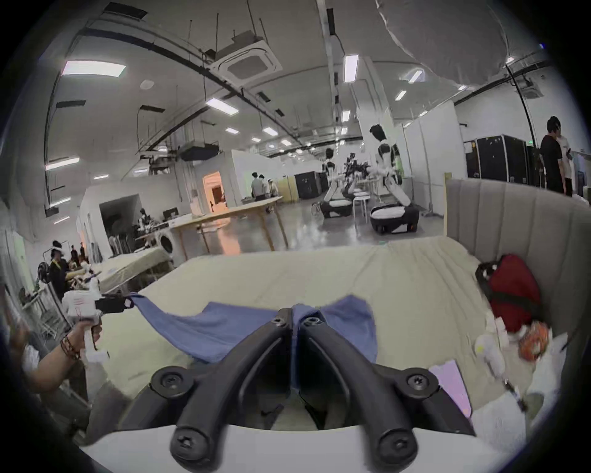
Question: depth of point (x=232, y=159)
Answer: 6.57 metres

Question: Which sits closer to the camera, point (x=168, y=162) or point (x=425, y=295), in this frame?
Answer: point (x=425, y=295)

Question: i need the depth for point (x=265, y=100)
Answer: 6.22 metres

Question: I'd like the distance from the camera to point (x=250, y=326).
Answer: 0.51 metres

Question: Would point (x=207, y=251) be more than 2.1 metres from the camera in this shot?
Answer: yes

